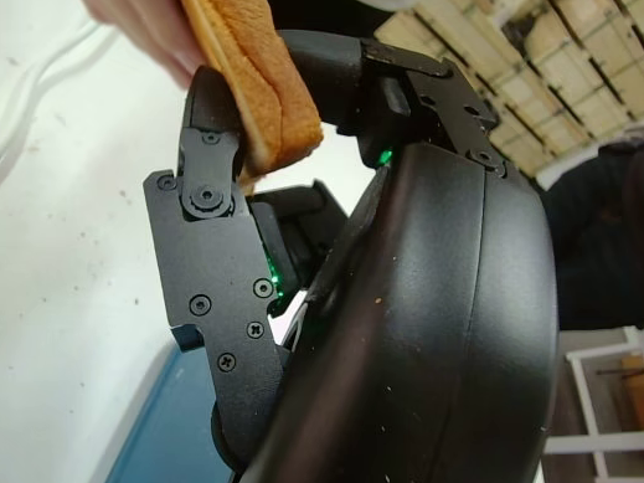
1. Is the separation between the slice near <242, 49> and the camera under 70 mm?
No.
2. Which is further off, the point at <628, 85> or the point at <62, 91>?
The point at <628, 85>.
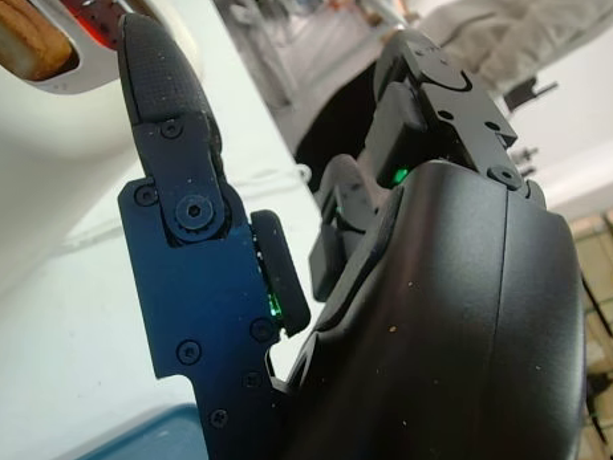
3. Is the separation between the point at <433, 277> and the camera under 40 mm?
No.
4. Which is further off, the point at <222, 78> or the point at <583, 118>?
The point at <583, 118>.
